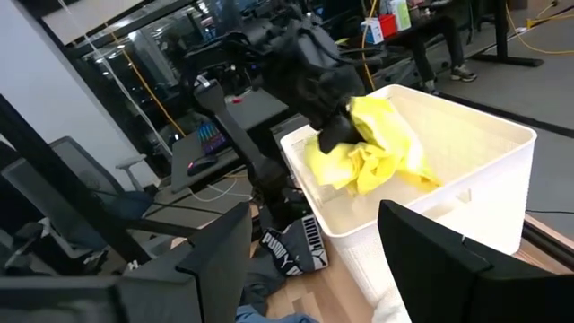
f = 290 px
Only counting the approach direction, the bin at pixel (466, 179) is forward of the fingertip plane by 223 millimetres.
Compared with the fingertips, the bin at pixel (466, 179) sits off to the side by 199 millimetres to the right.
